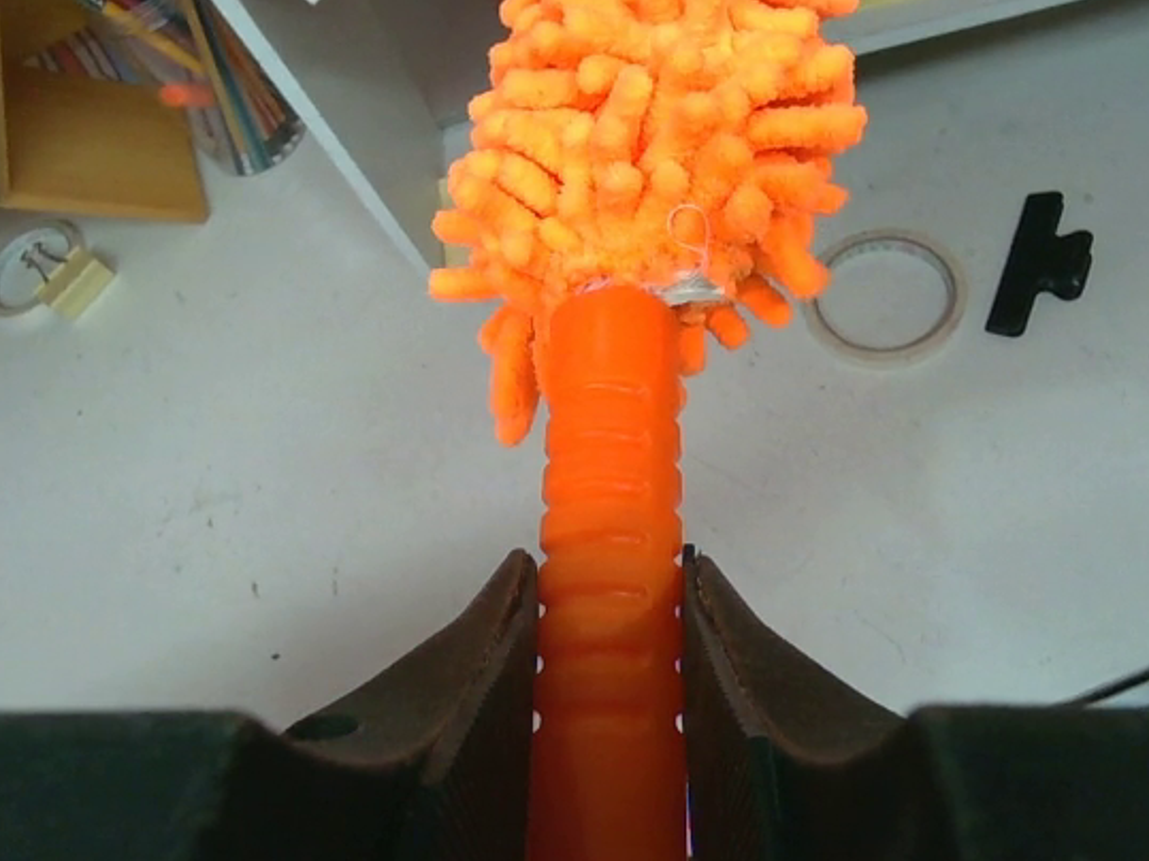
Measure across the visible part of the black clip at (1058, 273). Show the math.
Physical size ≈ 4.3 cm
Endpoints: (1009, 258), (1085, 282)
Size in the image = √((1085 - 1009)² + (282 - 258)²) = 80 px
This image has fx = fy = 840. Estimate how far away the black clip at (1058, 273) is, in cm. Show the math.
Distance from the camera = focal length · physical size / size in the image = 840 · 4.3 / 80 = 45.1 cm
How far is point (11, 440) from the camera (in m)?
0.618
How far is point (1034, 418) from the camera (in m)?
0.457
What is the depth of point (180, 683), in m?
0.512
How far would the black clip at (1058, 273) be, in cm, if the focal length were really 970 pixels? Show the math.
Distance from the camera = focal length · physical size / size in the image = 970 · 4.3 / 80 = 52.1 cm
